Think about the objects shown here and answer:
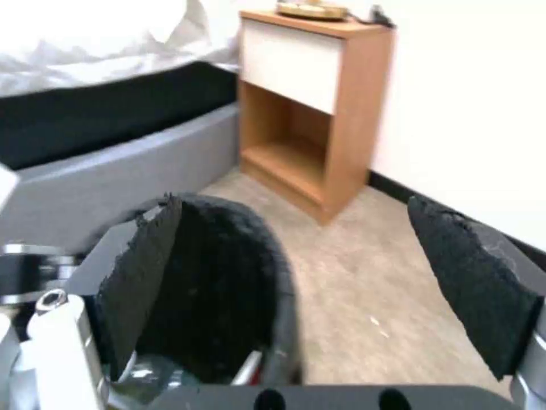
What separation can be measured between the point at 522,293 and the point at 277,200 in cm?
89.5

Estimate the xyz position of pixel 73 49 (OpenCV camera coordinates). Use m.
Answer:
(-0.440, -0.258, 0.607)

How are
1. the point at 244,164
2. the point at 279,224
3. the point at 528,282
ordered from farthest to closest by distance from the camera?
the point at 244,164 → the point at 279,224 → the point at 528,282

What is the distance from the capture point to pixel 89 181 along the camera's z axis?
702 millimetres

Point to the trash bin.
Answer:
(227, 274)

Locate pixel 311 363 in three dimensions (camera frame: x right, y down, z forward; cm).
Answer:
(7.7, 24.2, 56.8)

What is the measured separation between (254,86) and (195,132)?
10.17 inches

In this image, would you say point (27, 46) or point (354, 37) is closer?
point (27, 46)

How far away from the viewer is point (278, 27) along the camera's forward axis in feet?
2.552

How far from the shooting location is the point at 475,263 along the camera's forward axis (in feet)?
0.286

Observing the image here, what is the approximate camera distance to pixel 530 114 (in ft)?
2.367

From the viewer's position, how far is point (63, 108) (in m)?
0.655

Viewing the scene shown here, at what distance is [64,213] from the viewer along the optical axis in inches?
27.10

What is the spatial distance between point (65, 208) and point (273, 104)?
0.731 metres

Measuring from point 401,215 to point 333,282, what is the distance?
38.8cm

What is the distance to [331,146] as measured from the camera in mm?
786

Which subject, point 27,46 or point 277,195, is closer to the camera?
point 27,46

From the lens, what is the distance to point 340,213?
945 mm
